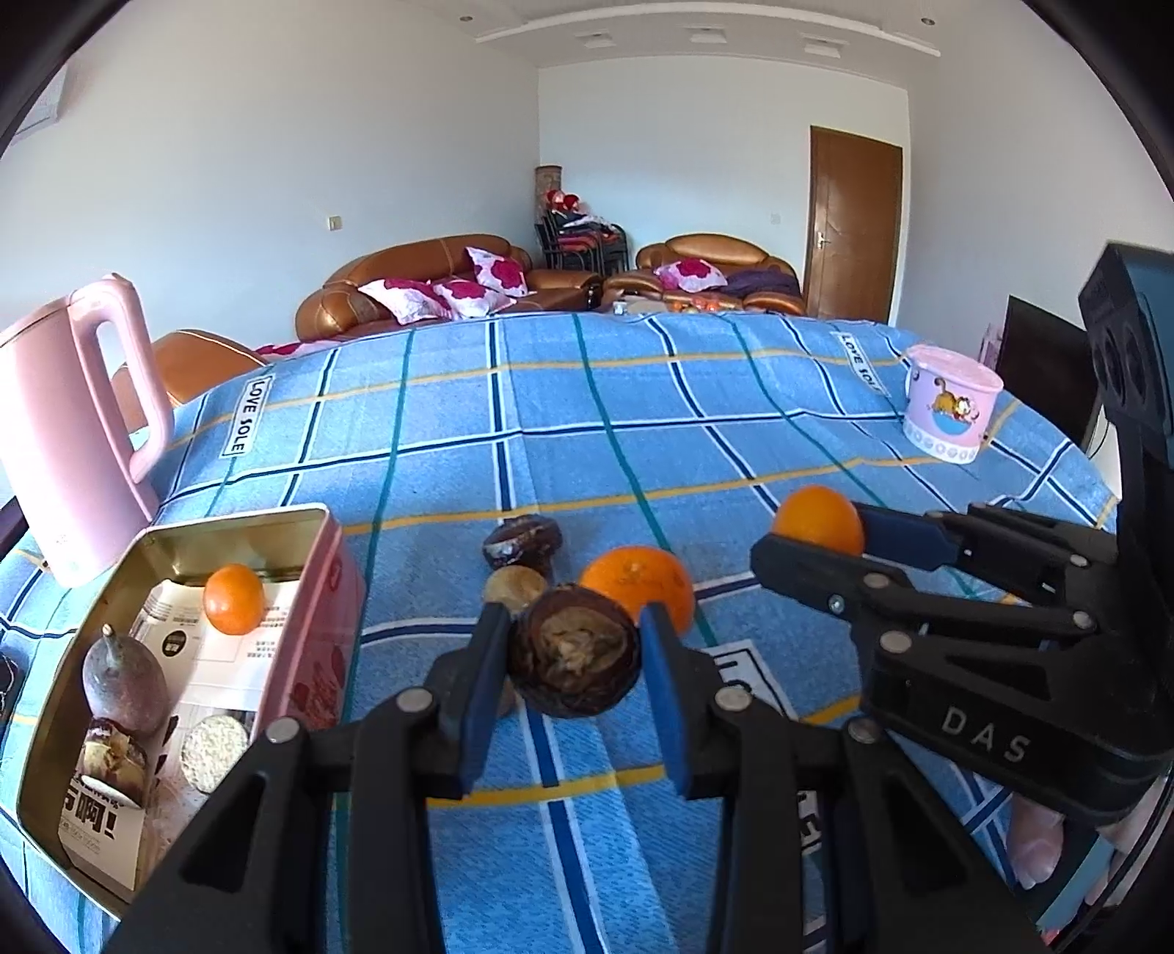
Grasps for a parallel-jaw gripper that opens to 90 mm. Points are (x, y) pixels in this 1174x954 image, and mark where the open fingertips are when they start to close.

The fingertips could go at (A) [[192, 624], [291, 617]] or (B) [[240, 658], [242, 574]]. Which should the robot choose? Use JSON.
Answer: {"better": "A", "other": "blocked"}

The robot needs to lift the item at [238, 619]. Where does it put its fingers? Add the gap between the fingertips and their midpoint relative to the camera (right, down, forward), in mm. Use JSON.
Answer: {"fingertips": [[200, 605], [292, 620]], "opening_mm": 71, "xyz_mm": [-168, 56, 176]}

